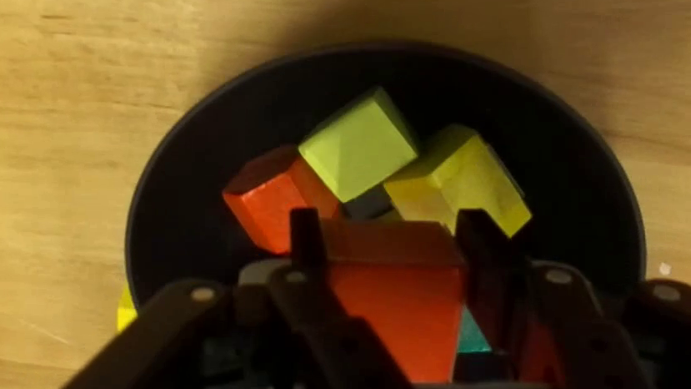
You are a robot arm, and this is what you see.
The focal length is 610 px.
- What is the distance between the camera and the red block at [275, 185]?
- approx. 22.1 centimetres
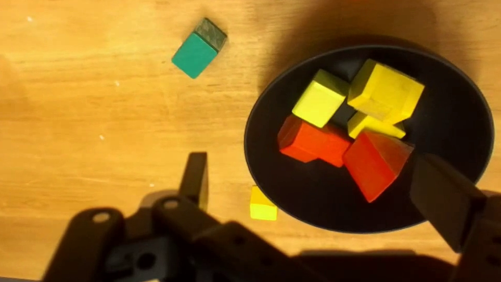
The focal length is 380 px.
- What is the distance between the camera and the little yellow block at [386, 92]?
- approx. 27.4 centimetres
